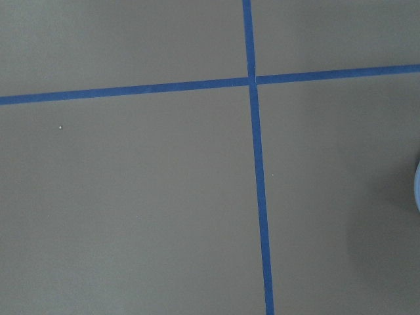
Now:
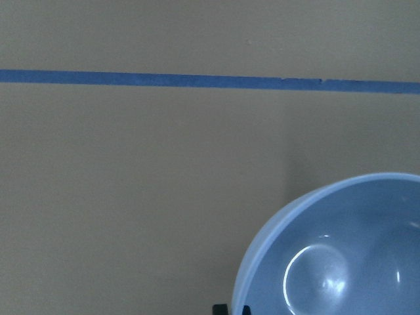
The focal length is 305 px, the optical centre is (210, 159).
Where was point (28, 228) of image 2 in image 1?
[299, 174]
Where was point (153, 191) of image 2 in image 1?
[375, 145]
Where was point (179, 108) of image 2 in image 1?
[388, 89]
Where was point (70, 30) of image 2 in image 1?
[313, 43]
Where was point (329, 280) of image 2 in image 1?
out of view
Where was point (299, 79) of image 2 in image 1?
out of view
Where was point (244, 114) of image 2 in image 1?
out of view
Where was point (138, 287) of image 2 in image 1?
[370, 205]
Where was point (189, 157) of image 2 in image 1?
[397, 121]
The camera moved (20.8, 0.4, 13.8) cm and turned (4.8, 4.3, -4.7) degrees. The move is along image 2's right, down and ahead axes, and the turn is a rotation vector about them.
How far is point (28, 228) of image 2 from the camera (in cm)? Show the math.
Same point in image 1: (299, 174)
Lens distortion: small
With the camera's turn undone = (299, 174) rotated by (-4.8, -4.3, 4.7) degrees = (273, 206)
Disparity in x = 273 - 28 = 245 px
Pixels from centre = 273 - 210 = 63 px
Depth = (focal length * move right - pixels from centre * move ahead) / disparity = (305 * 20.8 - 63 * 13.8) / 245 = (6344 - 869.4) / 245 = 5474.6 / 245 = 22.3 cm
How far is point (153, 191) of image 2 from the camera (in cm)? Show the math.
Same point in image 1: (375, 145)
Lens distortion: small
With the camera's turn undone = (375, 145) rotated by (-4.8, -4.3, 4.7) degrees = (346, 183)
Disparity in x = 346 - 153 = 193 px
Pixels from centre = 346 - 210 = 136 px
Depth = (focal length * move right - pixels from centre * move ahead) / disparity = (305 * 20.8 - 136 * 13.8) / 193 = (6344 - 1876.8) / 193 = 4467.2 / 193 = 23.1 cm
